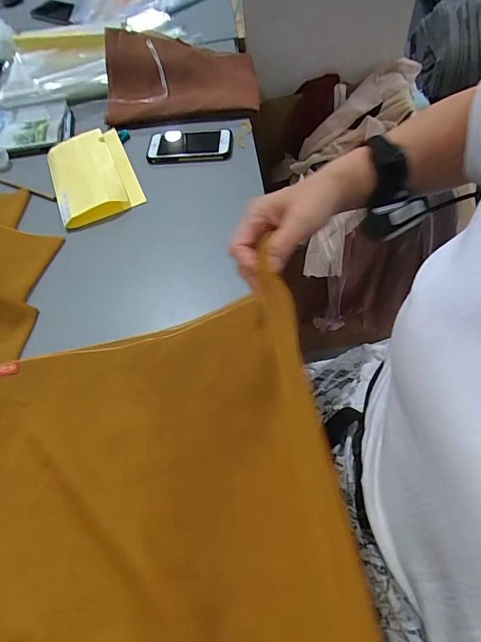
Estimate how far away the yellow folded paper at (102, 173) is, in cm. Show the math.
Endpoints: (75, 136), (108, 218)
Actual size ≈ 14.0 cm
Size in the image = √((108 - 75)² + (218 - 136)²) = 88 px
Focal length ≈ 400 px
Depth = focal length · actual size / size in the image = 400 · 14.0 / 88 = 63.6 cm
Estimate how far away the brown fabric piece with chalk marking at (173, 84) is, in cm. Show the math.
Endpoints: (107, 80), (257, 80)
Actual size ≈ 26.5 cm
Size in the image = 257 - 107 = 150 px
Depth = focal length · actual size / size in the image = 400 · 26.5 / 150 = 70.7 cm
